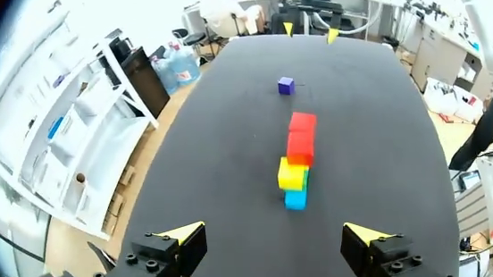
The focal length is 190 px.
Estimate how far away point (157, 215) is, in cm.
30.7
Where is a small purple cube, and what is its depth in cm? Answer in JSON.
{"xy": [285, 83], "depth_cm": 42.2}
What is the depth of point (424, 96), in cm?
141.9
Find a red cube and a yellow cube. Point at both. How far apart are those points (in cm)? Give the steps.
Red cube: at (301, 141), depth ≈ 22.2 cm
Yellow cube: at (291, 174), depth ≈ 23.3 cm
Difference in the image plane ≈ 4.2 cm
Depth difference = 23.3 − 22.2 = 1.1 cm
Distance = √(difference in the image plane² + depth difference²) = √(4.2² + 1.1²) = 4.3 cm
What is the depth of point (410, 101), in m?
0.402
